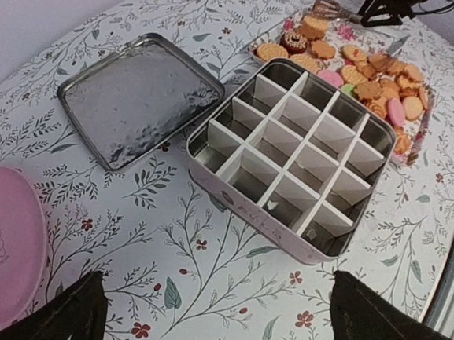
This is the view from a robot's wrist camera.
(1) Looking at the frame, which way is the lid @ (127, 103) from the pink plate @ (7, 236), up or down?
Solution: Up.
(2) Across the image, toward the lid, which way does the pink plate @ (7, 236) need to go? Left or right?
Solution: Right.
(3) If the gripper were moved 25 cm forward, would its fingertips pass beyond the pink plate @ (7, 236)? (yes/no)
Solution: Yes.
